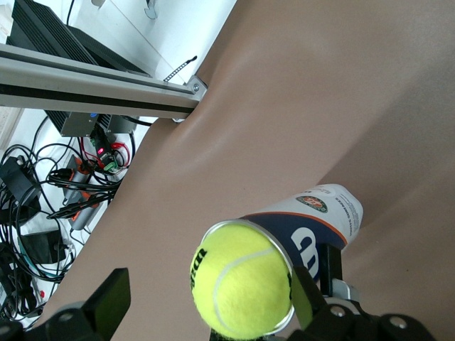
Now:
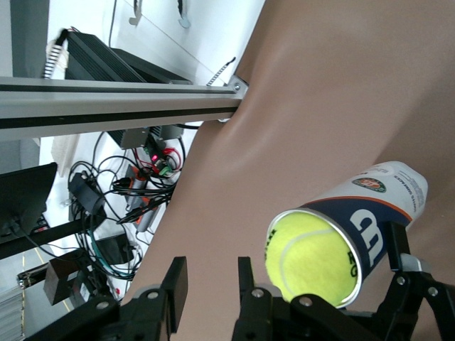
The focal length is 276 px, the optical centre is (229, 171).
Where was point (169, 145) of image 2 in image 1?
[119, 139]
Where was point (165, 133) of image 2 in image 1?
[115, 126]
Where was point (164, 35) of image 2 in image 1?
[128, 23]
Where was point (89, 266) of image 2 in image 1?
[11, 264]
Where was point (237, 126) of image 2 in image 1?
[191, 128]
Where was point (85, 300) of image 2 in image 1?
[1, 303]
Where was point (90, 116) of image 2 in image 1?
[12, 87]
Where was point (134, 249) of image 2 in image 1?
[66, 248]
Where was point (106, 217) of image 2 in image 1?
[40, 210]
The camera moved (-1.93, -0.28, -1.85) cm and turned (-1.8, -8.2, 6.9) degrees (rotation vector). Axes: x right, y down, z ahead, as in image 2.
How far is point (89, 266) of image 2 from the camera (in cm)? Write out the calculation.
In image 1: (11, 264)
Lens distortion: small
Corrected for the turn = (11, 264) rotated by (1.8, 8.2, -6.9) degrees = (81, 267)
Disparity in x = 81 - 89 = -8 px, too small to triangulate
Estimated depth ≈ 96.1 cm
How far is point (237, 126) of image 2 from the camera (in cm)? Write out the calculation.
In image 1: (191, 128)
Lens distortion: small
Corrected for the turn = (191, 128) rotated by (1.8, 8.2, -6.9) degrees = (225, 122)
Disparity in x = 225 - 237 = -12 px
Pixels from centre = 225 - 229 = -4 px
Depth = (focal length × move right - pixels from centre × move ahead) / disparity = (276 × (-1.93) - (-4) × (-1.85)) / (-12) = (-532.68 - 7.4) / (-12) = -540.08 / (-12) = 45.0 cm
